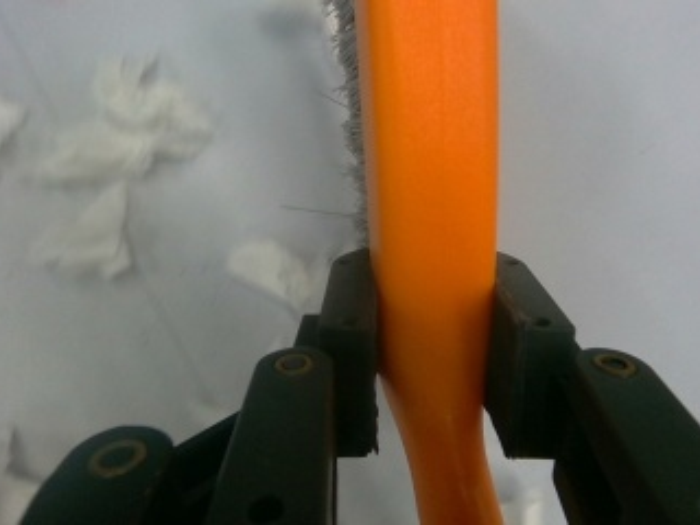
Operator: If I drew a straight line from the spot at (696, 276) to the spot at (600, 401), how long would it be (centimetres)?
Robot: 15.7
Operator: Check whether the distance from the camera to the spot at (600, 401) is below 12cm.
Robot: Yes
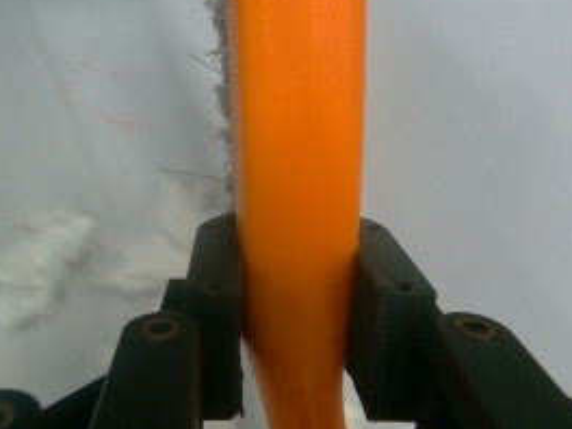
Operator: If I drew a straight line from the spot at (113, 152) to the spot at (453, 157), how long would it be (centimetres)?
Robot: 15.8
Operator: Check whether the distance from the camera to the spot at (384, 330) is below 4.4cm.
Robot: No
